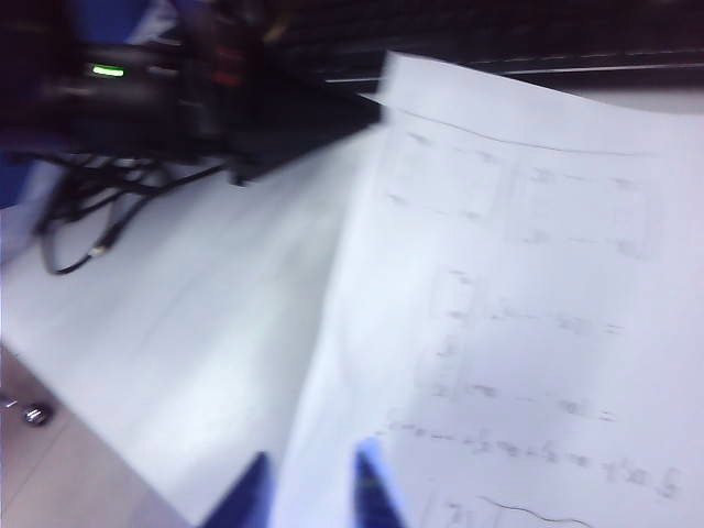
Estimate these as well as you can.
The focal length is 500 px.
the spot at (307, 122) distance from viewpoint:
25.7 cm
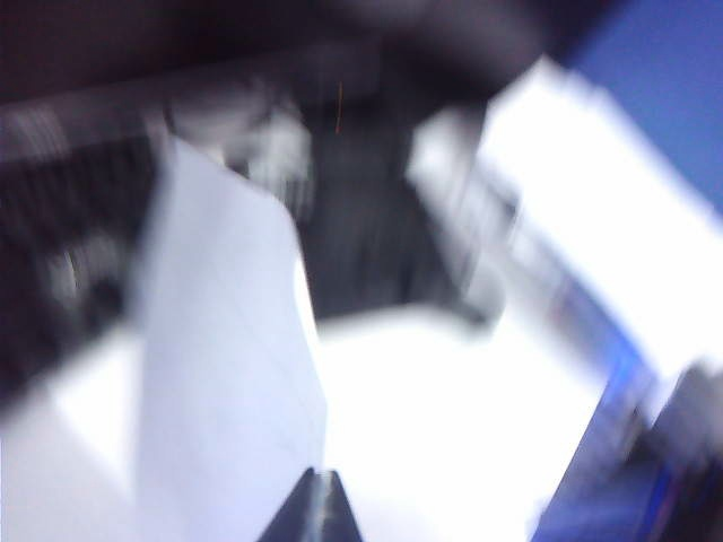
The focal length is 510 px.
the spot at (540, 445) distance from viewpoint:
49.7 cm
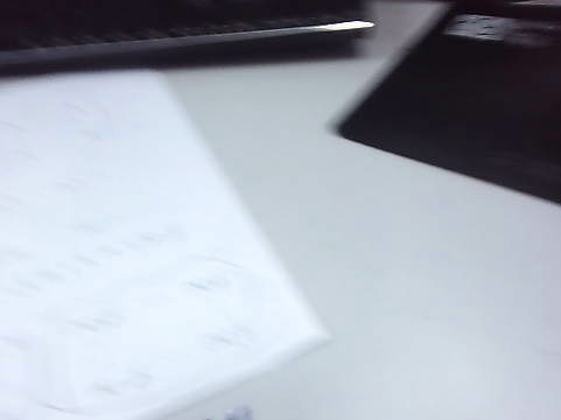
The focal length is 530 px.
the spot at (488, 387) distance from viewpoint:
21.1 cm
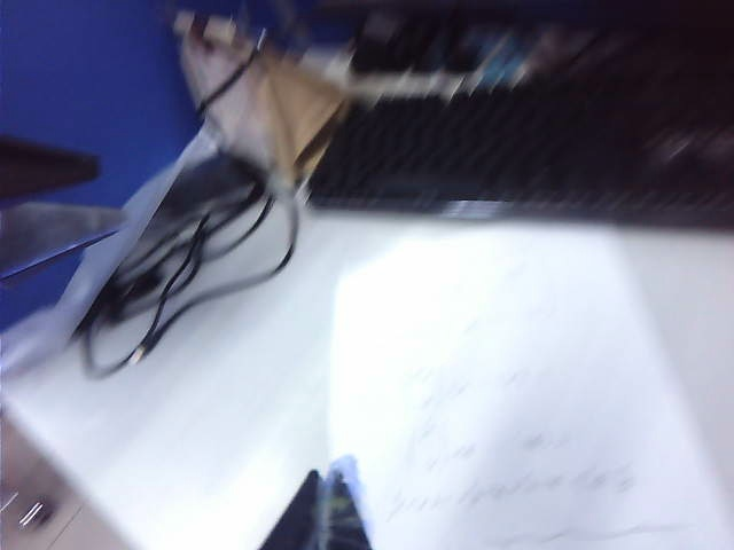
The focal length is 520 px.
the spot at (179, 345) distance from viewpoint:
46.7 cm
